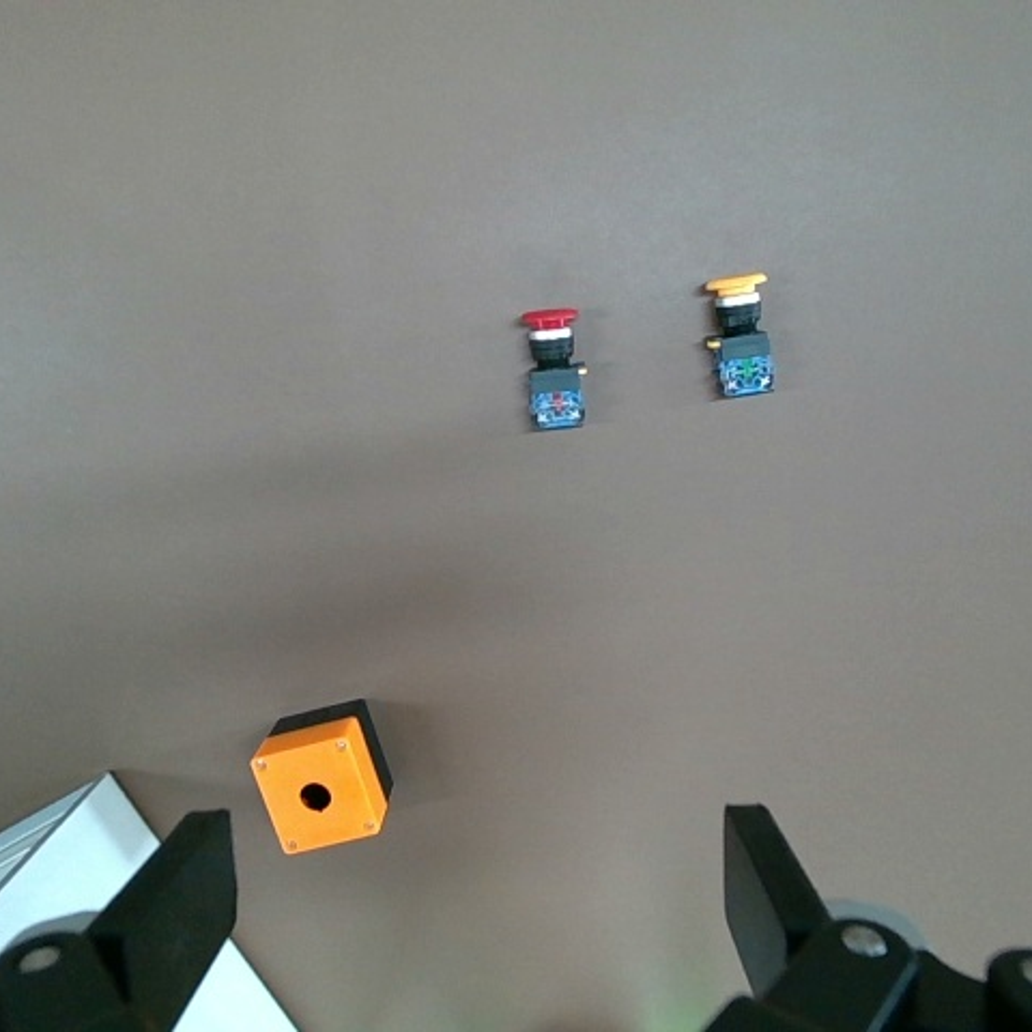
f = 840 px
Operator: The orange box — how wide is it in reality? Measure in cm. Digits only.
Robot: 8.9
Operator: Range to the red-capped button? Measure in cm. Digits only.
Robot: 53.8
